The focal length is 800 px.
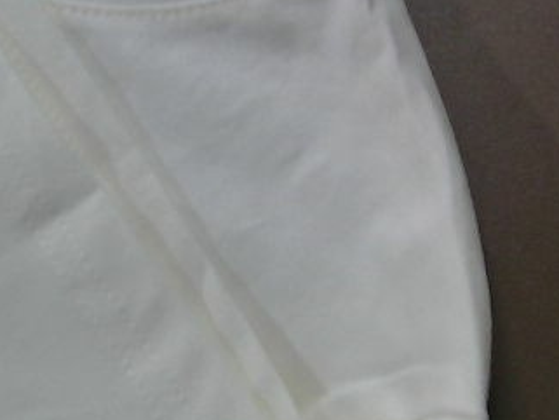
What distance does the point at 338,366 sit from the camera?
0.581 ft

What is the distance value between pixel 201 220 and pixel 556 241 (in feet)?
0.267

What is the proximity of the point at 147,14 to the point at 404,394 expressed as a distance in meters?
0.107

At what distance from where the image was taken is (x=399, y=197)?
0.182 metres

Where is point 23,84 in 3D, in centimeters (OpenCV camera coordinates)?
(-6.1, -3.0, 19.5)

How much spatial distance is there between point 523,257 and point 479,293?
1.5 cm

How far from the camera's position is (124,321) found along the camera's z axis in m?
0.185

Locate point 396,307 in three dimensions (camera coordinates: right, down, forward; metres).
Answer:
(0.026, 0.022, 0.178)

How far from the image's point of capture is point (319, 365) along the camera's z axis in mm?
178

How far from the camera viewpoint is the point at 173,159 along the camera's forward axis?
0.189 m

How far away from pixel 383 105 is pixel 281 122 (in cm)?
2.4

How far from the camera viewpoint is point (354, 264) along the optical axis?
0.595ft

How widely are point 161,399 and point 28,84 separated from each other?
0.081 meters

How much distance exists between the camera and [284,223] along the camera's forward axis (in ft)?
0.606

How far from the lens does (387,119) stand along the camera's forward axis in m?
0.185

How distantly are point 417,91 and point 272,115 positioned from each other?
34mm

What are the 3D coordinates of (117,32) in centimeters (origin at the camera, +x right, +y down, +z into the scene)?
(-3.9, -4.3, 19.4)

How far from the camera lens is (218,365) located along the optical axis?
0.180 m
